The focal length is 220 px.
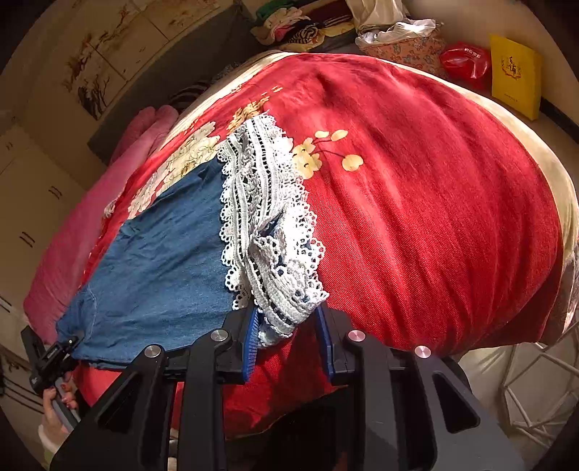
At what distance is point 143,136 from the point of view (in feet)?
2.90

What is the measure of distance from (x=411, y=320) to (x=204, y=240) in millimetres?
154

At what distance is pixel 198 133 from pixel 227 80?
879mm

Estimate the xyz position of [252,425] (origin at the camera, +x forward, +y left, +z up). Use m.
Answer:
(0.128, 0.028, -0.147)

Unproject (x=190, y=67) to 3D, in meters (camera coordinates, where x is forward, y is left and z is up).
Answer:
(1.392, 0.853, 1.503)

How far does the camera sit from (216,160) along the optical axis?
0.21 m

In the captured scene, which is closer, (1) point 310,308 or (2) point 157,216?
(1) point 310,308

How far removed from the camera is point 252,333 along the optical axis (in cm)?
8.5

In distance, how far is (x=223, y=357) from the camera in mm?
69

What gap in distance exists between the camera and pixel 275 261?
108mm

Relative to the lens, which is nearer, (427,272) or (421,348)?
(421,348)

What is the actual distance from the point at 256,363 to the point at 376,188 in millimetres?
131

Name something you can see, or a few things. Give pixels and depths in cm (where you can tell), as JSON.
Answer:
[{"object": "denim leg", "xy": [159, 268], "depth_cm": 18.7}, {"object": "red bag", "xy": [464, 67]}, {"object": "yellow box", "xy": [513, 75]}]

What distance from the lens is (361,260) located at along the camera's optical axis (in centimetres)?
11.5

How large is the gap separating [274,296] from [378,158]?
0.11 m

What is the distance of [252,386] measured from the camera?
12.1 centimetres

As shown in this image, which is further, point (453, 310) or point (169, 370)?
point (453, 310)

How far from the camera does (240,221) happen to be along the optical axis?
0.517 feet
